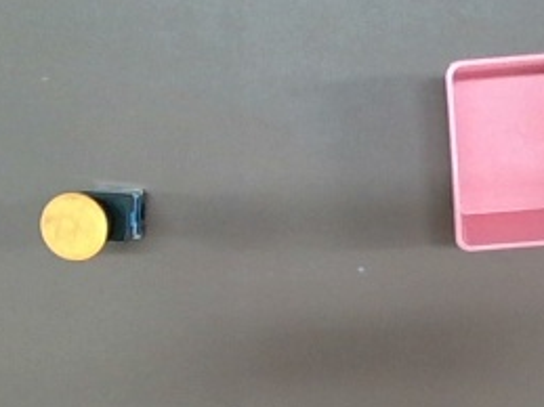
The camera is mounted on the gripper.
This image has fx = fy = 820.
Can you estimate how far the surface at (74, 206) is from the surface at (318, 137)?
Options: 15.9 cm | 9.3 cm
15.9 cm
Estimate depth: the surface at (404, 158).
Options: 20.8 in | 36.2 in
20.8 in
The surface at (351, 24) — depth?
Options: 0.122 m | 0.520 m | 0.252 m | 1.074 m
0.520 m
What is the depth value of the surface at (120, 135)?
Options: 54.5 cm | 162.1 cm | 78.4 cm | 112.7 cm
54.5 cm
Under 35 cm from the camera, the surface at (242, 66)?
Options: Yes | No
No
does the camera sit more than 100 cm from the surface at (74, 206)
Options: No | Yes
No
